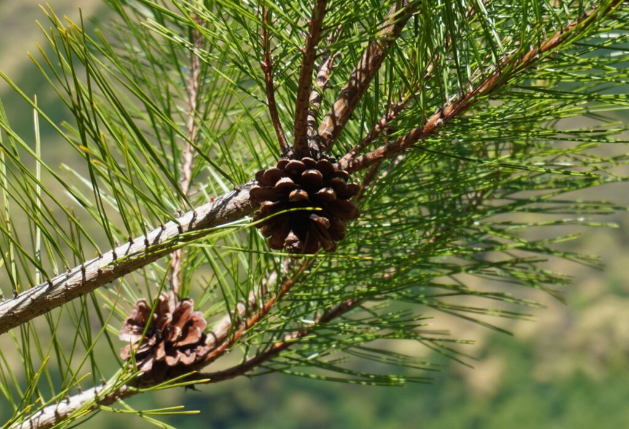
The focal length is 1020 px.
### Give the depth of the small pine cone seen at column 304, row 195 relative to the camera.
Approximately 42.3 cm

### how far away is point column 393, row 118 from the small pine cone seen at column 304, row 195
Approximately 10.2 cm

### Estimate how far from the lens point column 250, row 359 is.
Approximately 55.6 cm

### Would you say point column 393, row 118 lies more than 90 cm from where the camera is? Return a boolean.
False

